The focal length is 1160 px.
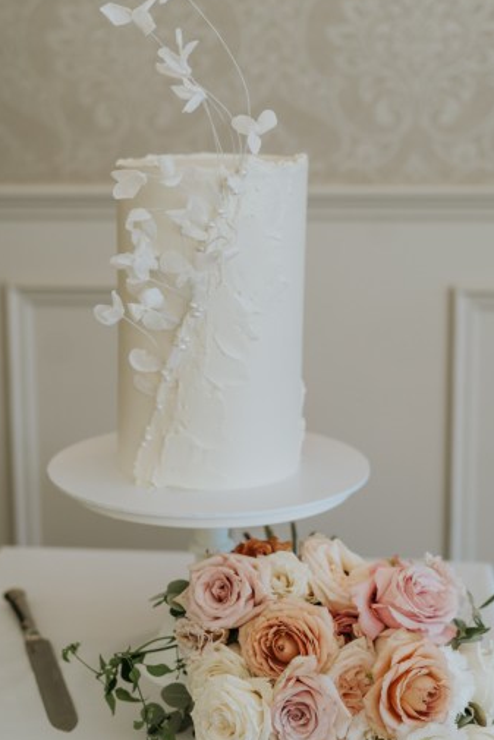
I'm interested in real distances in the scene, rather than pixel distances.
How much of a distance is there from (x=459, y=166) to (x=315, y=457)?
2.71 feet

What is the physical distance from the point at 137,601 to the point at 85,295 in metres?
0.76

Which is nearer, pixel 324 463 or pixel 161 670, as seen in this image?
pixel 161 670

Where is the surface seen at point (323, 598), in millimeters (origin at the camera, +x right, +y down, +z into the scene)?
(69, 206, 1043)

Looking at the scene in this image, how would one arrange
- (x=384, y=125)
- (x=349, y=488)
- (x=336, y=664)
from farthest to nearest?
(x=384, y=125)
(x=349, y=488)
(x=336, y=664)

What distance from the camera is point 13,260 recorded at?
204 cm

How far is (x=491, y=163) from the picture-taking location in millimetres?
1907

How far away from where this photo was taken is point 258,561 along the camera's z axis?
105cm

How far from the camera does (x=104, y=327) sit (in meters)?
2.03

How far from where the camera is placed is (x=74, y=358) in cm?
205

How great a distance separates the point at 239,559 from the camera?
105 centimetres

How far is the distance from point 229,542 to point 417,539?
841mm

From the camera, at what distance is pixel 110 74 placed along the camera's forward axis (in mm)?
1947

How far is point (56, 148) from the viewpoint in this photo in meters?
1.99

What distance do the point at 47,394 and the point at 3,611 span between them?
2.42 feet

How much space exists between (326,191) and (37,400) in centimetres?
64

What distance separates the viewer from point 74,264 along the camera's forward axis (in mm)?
2015

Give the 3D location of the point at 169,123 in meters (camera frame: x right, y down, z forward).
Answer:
(-0.13, -0.41, 1.95)

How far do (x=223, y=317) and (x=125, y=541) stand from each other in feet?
3.57

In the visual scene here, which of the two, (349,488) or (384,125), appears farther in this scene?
(384,125)

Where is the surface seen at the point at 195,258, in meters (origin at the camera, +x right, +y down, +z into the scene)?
(-0.05, -0.10, 1.07)

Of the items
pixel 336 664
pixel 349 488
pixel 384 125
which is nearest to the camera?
pixel 336 664

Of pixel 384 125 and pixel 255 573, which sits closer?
pixel 255 573
